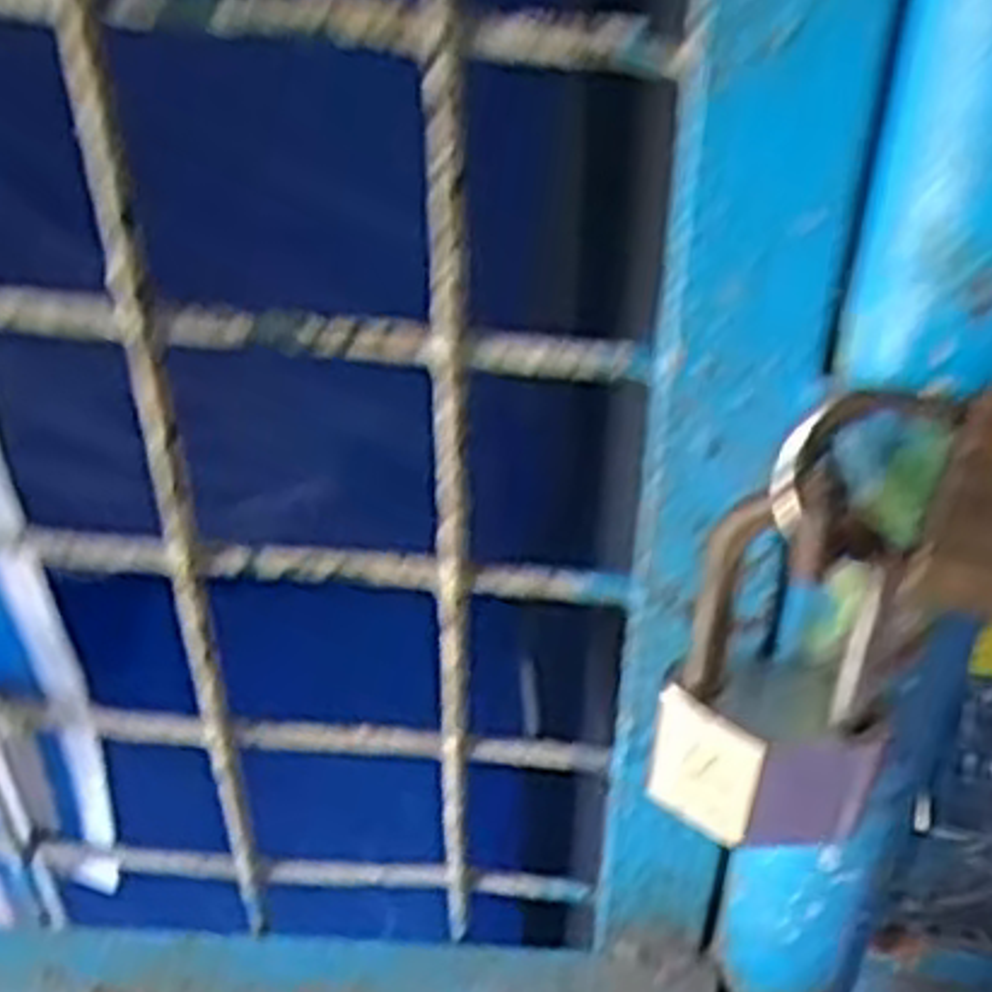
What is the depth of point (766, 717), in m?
0.254
